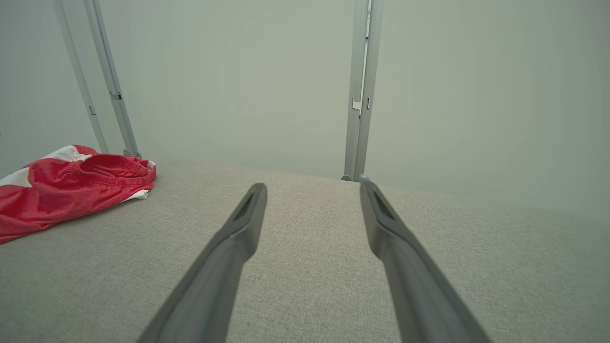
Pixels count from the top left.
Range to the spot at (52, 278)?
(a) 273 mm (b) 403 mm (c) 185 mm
a
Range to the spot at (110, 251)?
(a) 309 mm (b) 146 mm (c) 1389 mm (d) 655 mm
a
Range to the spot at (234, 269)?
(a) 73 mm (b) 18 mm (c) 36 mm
a
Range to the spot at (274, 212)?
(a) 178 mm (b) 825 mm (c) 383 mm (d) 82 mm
c
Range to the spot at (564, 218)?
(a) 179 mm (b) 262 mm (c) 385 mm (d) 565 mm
c
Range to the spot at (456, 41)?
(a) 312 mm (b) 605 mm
b
